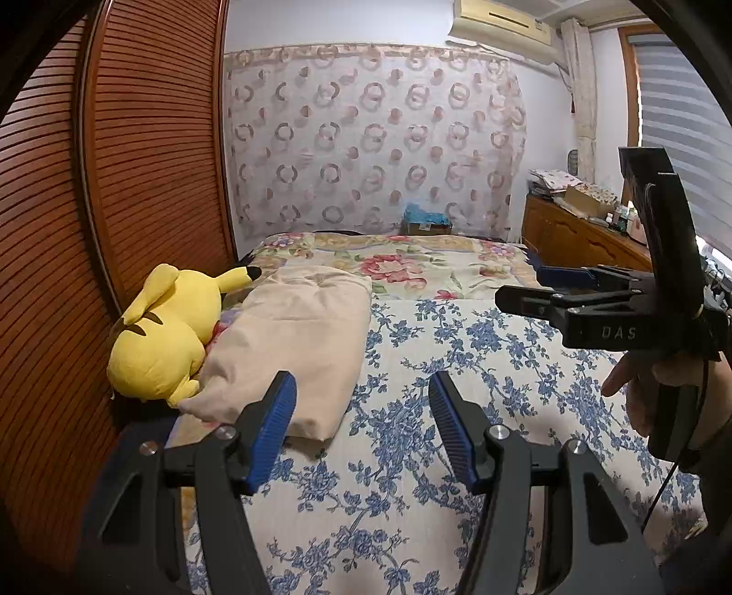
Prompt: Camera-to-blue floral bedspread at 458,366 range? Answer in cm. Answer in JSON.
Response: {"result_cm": 30}

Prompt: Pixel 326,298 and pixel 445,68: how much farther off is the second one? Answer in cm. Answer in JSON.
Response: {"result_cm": 109}

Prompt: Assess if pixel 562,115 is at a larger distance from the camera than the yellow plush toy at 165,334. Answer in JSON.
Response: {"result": true}

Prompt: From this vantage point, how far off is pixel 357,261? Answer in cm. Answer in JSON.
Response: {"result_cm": 122}

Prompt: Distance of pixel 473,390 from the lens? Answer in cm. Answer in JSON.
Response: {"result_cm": 27}

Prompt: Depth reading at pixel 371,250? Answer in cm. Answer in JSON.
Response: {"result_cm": 131}

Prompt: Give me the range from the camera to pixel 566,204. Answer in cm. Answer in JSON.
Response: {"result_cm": 148}

